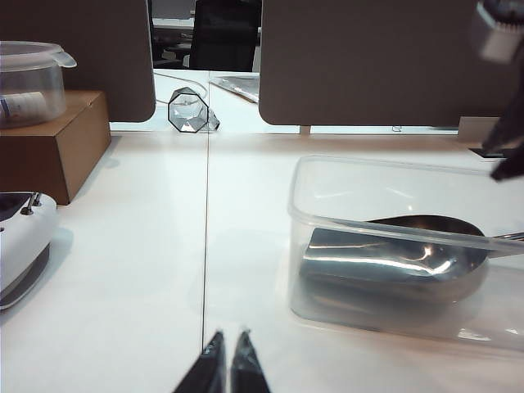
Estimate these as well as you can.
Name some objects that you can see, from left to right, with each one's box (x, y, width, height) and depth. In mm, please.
brown cardboard box: [0, 91, 111, 114]; 434 mm
clear plastic container: [0, 41, 76, 88]; 440 mm
white electronic device: [0, 192, 58, 117]; 327 mm
gray desk divider panel: [0, 0, 155, 121]; 613 mm
black office chair: [166, 0, 95, 71]; 2199 mm
geometric glass terrarium: [168, 87, 51, 46]; 712 mm
clear plastic bag: [210, 75, 50, 28]; 1085 mm
gray desk divider panel: [260, 0, 257, 126]; 693 mm

